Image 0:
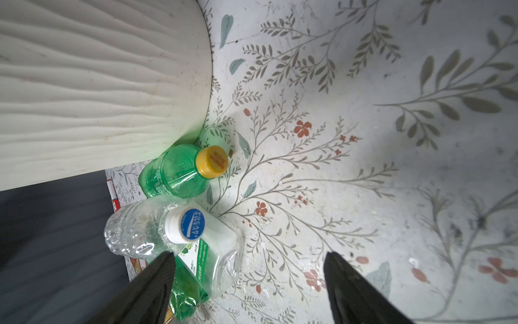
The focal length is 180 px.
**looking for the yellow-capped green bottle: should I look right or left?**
Left.

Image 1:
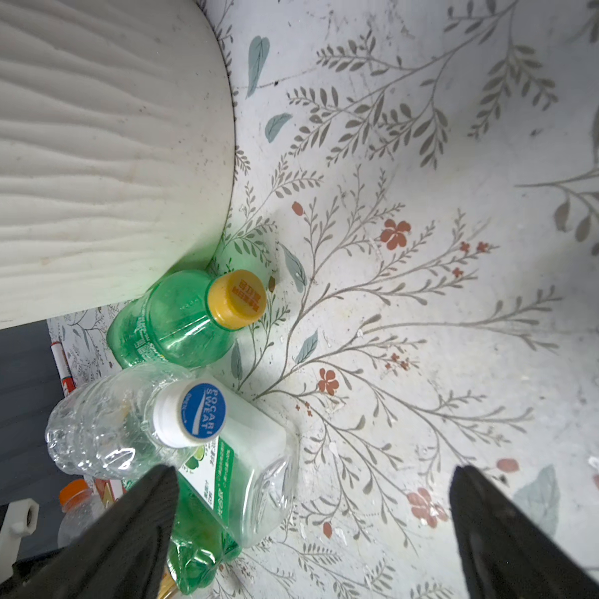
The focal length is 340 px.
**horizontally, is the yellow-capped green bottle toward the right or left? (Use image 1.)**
Left.

